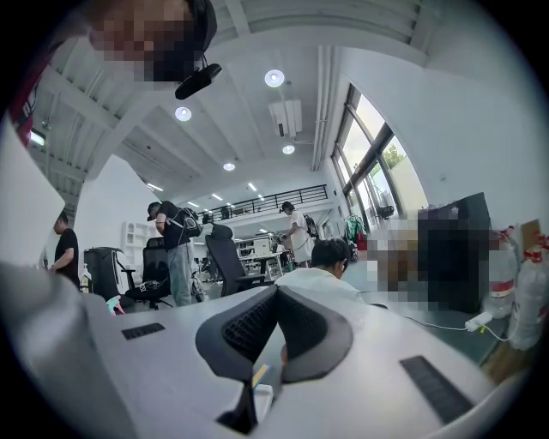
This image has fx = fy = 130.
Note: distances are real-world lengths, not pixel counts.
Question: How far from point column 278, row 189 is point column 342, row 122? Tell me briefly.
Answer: About 4.33 m, straight-line.

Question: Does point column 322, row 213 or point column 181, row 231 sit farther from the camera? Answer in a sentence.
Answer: Point column 322, row 213 is the farther one.

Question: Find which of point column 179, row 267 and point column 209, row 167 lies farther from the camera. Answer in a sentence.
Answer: Point column 209, row 167 lies farther out.

